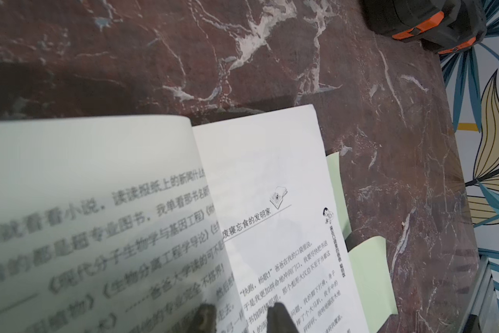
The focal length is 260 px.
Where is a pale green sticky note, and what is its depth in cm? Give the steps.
Position in the image: (367, 257)
Opposite edges: (365, 240), (384, 321)
Size in pixels = √((384 - 365)² + (321 - 240)²) = 83 px
Real size ≈ 8.8 cm
Distance from the camera = focal length · real size / size in pixels = 260 · 8.8 / 83 = 27.6 cm
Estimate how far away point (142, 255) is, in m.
0.086
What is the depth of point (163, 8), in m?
0.156
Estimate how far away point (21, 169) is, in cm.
6.7
